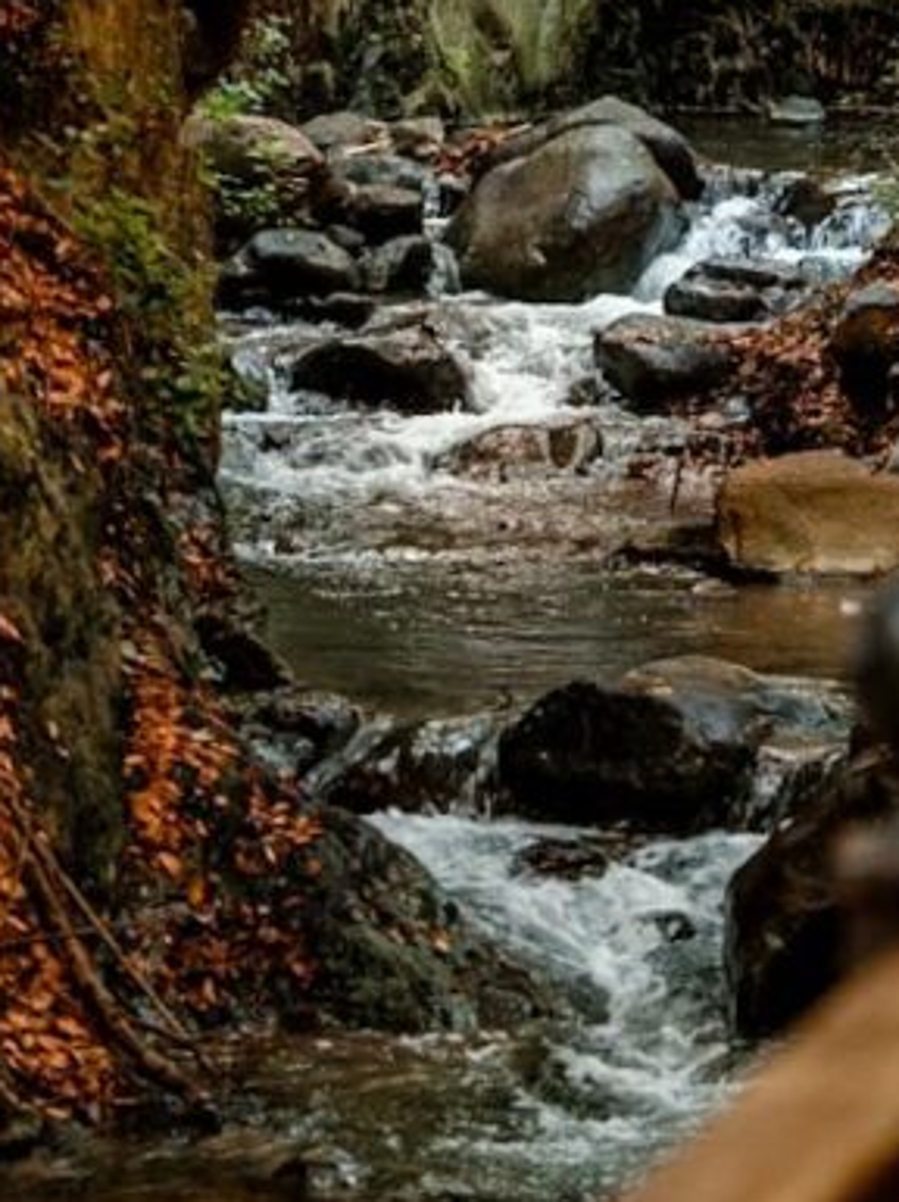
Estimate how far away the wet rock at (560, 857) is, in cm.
1183.6
